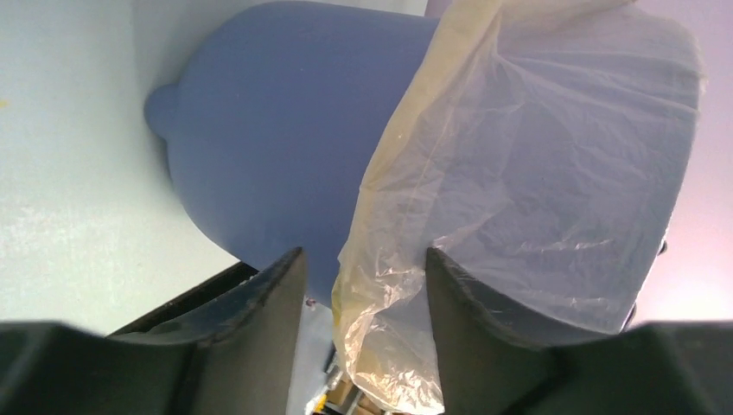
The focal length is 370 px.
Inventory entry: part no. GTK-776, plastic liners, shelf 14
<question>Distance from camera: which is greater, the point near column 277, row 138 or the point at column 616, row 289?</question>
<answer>point near column 277, row 138</answer>
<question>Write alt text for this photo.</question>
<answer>Two dark gripper fingers near crinkled translucent plastic and a smooth, rounded blue object with a small knob.</answer>
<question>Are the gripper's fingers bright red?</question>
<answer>No, they're black.</answer>
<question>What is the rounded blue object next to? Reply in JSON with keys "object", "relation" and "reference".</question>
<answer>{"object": "rounded blue object", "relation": "next to", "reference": "translucent plastic sheet or bag"}</answer>
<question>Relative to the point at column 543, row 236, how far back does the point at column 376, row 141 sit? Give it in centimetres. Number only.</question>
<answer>3.2</answer>
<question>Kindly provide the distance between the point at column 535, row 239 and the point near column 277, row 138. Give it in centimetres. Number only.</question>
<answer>13.5</answer>
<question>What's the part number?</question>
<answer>GTK-776</answer>
